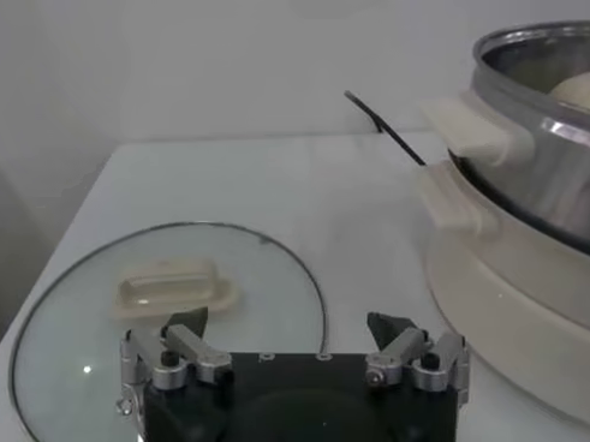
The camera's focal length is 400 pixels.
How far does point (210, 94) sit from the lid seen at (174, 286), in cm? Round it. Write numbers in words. thirty-seven centimetres
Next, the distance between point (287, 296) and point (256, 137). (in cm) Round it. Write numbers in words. thirty-five centimetres
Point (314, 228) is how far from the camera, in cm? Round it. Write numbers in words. forty-eight centimetres
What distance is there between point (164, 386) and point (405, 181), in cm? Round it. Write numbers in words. forty-nine centimetres
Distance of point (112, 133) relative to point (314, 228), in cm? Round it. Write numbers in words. thirty-nine centimetres
